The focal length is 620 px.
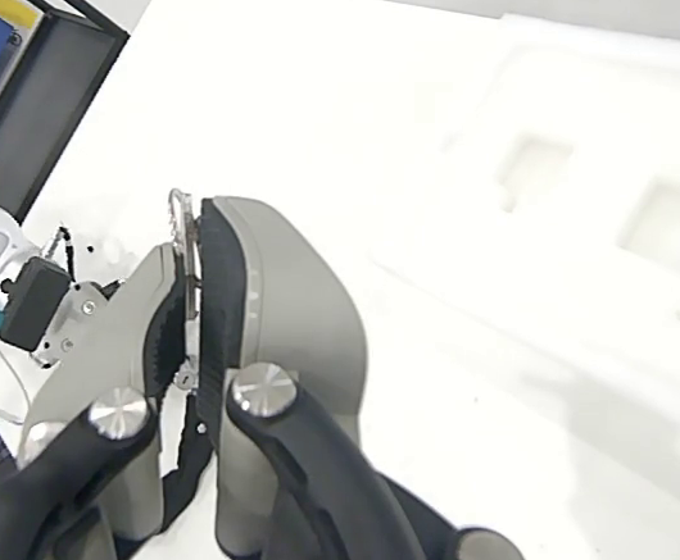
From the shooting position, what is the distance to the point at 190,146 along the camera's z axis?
64.2cm

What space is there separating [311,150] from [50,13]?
3.646ft

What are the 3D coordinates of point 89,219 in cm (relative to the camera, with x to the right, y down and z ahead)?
(-30.2, -7.2, 69.0)

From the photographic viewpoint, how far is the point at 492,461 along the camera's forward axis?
426mm

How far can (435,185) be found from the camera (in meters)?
0.457

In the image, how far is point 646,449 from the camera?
39.1cm

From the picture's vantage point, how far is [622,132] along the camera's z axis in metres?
0.410

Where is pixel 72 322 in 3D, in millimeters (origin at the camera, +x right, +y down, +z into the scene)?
(-241, 39, 518)

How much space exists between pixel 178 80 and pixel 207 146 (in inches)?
4.62

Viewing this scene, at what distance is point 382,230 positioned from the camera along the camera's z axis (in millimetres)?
506

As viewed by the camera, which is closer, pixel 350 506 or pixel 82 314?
pixel 350 506

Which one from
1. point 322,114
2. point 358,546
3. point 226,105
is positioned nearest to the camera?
point 358,546

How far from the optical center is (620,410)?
402 millimetres

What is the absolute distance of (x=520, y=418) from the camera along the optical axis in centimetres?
42.6

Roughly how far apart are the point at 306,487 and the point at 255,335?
30 mm

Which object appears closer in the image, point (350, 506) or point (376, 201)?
point (350, 506)

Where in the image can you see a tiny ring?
(184, 233)

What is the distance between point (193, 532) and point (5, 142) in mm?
1114
